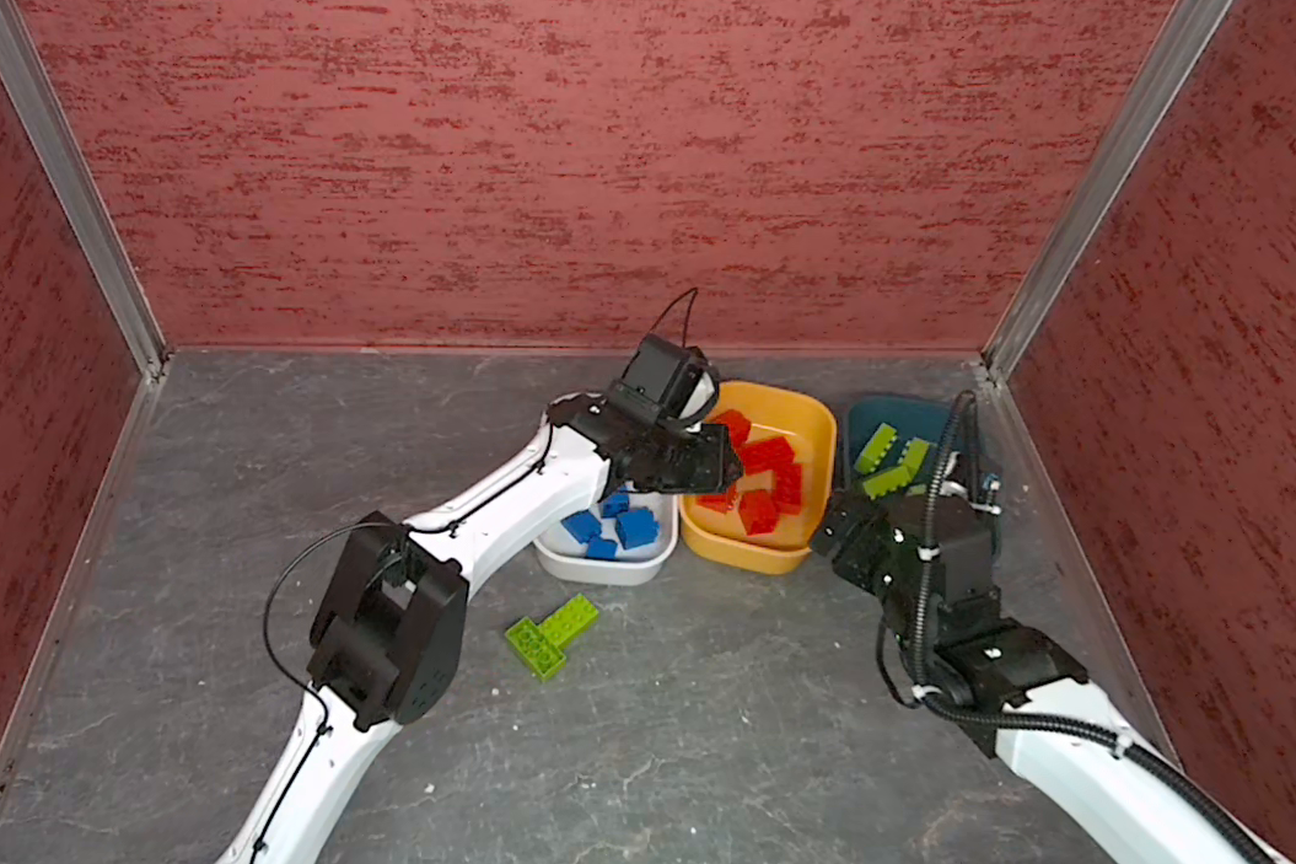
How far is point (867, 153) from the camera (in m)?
1.027
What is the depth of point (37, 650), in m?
1.005
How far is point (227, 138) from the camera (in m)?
1.017
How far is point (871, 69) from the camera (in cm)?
95.1
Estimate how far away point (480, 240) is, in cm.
112.2
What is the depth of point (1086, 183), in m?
1.047
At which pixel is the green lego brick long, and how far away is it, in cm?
(569, 622), 96.3 cm
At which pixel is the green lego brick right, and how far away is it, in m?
(913, 462), 1.088 m
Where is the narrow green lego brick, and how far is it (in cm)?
(534, 647), 94.2 cm
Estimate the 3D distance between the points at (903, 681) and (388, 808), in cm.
54.4
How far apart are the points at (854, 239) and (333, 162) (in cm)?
64.7
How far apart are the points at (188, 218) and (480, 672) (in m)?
0.663
